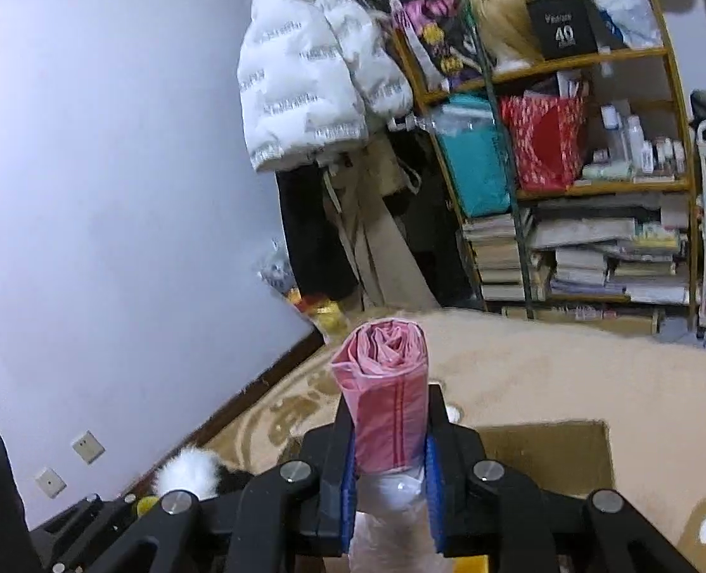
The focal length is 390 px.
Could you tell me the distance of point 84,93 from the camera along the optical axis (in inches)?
36.06

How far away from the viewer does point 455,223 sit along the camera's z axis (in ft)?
3.85

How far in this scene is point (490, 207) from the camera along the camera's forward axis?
100.3 centimetres

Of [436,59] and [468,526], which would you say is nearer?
[468,526]

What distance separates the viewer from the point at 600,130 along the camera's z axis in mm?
827

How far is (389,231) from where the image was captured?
1.18 m

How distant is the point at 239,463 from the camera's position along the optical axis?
0.48 metres

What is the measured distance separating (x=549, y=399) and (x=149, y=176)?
48.32 inches

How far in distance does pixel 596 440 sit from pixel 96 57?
1.50m

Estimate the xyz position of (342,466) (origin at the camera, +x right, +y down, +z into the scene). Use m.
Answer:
(-0.003, 0.040, 0.080)

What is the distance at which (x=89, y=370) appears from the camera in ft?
3.28

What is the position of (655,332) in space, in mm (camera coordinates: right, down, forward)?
(847, 127, 856)

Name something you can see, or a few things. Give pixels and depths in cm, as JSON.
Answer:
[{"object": "box", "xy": [570, 446], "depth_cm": 21.8}]

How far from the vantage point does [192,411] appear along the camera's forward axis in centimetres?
122.3

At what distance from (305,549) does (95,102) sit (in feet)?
4.48

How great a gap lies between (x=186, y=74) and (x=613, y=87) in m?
1.36

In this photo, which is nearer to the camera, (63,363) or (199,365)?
(63,363)

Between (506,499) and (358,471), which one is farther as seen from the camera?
(358,471)
